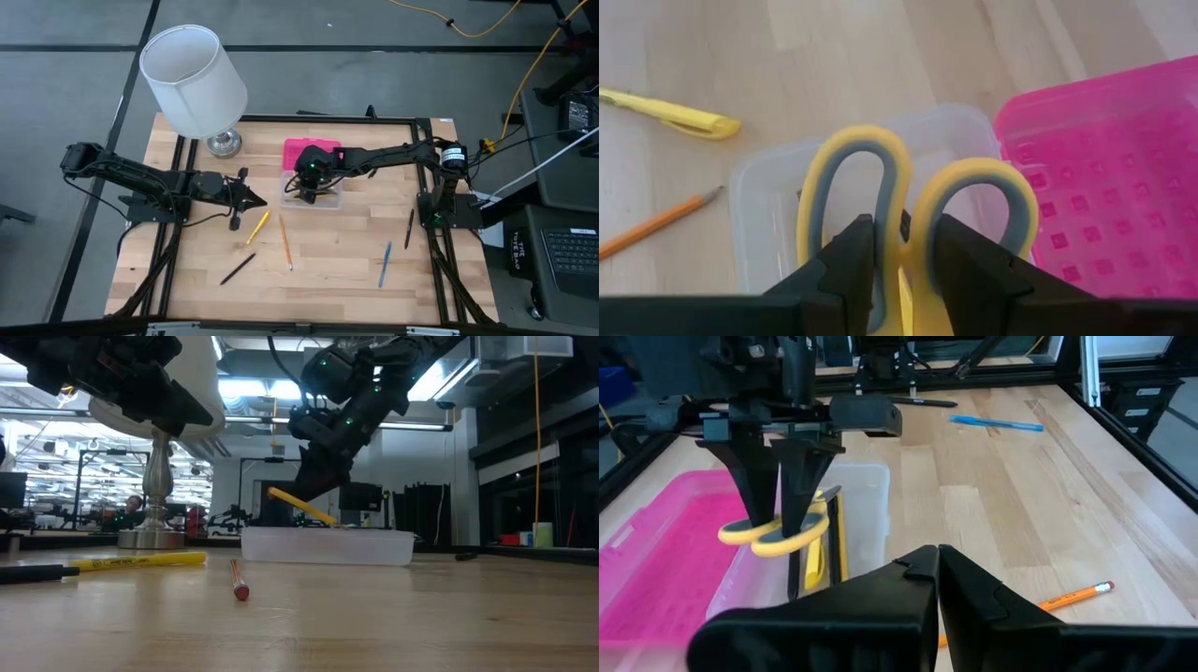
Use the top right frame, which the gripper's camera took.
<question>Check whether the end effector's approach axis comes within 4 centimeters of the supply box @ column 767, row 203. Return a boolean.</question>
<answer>false</answer>
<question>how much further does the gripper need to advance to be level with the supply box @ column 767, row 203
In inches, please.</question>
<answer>3.2 inches</answer>
